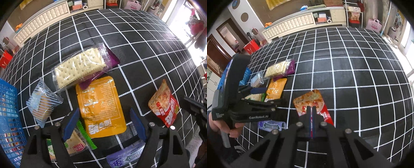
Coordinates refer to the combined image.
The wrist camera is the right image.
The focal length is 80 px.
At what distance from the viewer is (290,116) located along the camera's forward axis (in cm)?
16.7

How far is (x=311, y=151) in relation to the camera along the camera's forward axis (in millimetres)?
120

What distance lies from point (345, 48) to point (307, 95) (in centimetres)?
19.2

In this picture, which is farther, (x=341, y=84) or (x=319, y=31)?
(x=319, y=31)

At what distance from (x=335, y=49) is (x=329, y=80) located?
11.9 cm

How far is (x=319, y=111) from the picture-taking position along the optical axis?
0.501 feet

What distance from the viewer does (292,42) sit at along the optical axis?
1.022 ft

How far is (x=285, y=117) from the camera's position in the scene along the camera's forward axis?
0.169 meters

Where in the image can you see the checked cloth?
(349, 64)

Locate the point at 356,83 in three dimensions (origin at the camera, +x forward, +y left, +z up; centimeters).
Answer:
(15.9, -10.3, 1.1)

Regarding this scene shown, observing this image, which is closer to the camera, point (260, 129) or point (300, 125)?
point (300, 125)

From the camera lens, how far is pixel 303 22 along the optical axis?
109.4cm

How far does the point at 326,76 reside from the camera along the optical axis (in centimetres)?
18.7

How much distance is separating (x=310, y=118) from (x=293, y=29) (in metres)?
1.666

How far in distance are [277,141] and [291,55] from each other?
0.266 meters

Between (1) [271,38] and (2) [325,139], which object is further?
(1) [271,38]

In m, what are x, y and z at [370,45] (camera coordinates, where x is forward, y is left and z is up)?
(0.196, -0.214, 0.153)

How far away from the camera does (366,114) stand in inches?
4.88
